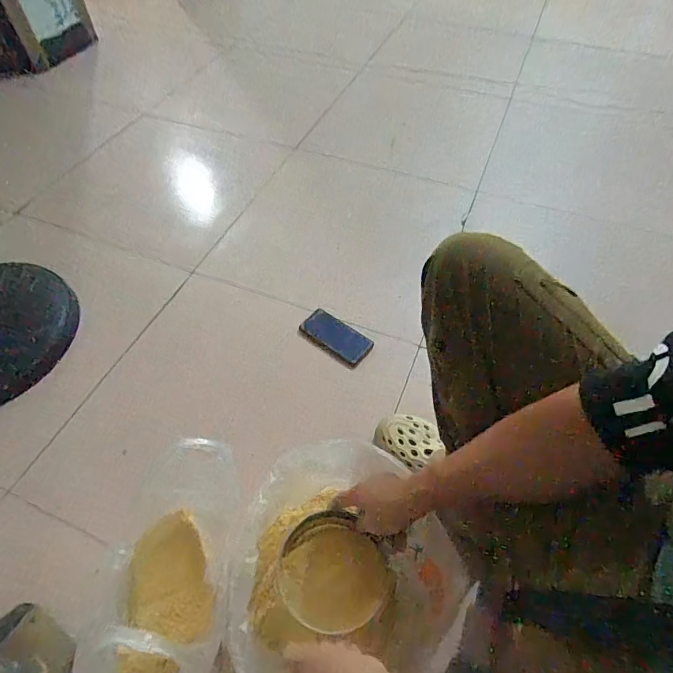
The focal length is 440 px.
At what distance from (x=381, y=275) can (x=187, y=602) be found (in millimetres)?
792

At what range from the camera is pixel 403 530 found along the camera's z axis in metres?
0.584

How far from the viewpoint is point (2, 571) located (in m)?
0.727

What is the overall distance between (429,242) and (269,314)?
1.327 feet

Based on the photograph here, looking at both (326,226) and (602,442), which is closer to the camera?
(602,442)

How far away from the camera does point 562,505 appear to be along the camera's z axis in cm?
39.6

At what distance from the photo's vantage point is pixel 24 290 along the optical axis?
1.008 meters

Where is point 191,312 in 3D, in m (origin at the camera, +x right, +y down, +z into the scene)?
(-0.339, -0.056, 1.026)

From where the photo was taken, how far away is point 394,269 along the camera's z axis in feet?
3.566

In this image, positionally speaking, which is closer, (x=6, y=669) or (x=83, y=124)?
(x=6, y=669)

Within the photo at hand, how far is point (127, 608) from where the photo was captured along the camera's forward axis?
657 millimetres

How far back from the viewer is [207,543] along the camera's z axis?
2.297ft

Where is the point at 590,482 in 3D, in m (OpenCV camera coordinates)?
(0.217, 0.125, 0.374)

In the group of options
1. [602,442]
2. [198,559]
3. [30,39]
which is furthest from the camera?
[30,39]

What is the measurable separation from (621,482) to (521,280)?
0.236 metres

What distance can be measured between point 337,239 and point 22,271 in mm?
733

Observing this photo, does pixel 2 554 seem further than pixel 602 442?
Yes

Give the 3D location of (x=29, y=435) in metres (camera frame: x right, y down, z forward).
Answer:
(-0.644, 0.208, 0.920)

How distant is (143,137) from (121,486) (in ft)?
4.852

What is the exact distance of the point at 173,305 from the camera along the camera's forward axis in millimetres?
1032

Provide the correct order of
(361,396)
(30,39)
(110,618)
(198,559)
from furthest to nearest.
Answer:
(30,39), (361,396), (198,559), (110,618)

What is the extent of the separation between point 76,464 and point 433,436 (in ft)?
2.299

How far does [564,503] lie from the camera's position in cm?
39.4
